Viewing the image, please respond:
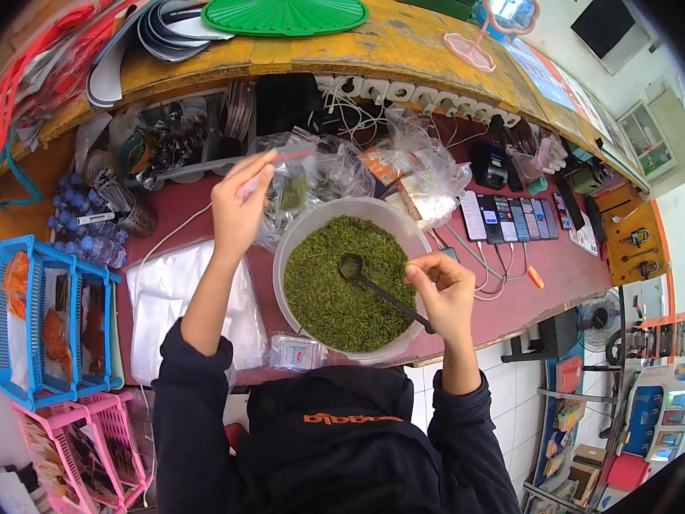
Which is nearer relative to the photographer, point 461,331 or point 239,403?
point 461,331

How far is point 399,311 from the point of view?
423mm

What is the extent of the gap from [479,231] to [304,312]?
0.61 metres

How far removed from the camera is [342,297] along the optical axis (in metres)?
0.42

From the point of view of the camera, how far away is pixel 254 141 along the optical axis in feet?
1.78

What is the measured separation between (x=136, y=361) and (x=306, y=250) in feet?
1.61

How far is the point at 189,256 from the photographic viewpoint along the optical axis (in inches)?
21.35

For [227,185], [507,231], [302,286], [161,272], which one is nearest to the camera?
[227,185]

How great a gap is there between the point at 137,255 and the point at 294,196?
0.52m

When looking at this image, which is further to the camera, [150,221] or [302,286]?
[150,221]

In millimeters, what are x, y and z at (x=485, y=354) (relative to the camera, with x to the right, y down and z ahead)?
(970, 638, 1500)

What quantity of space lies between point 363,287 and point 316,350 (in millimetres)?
209

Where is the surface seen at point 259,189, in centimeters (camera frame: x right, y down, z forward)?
(-8.7, -7.2, 26.3)

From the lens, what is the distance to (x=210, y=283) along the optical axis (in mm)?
258

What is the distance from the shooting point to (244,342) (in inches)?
20.17

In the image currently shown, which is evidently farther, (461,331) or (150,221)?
(150,221)

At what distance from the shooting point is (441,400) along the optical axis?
0.33 metres

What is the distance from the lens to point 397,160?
634mm

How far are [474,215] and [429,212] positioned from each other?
0.851 feet

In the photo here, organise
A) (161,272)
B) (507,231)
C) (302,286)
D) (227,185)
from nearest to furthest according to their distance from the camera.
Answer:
(227,185)
(302,286)
(161,272)
(507,231)

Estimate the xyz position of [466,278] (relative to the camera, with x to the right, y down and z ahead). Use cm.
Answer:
(13.6, 2.2, 26.5)

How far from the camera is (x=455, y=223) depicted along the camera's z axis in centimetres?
71.8

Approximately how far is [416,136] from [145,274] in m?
0.76
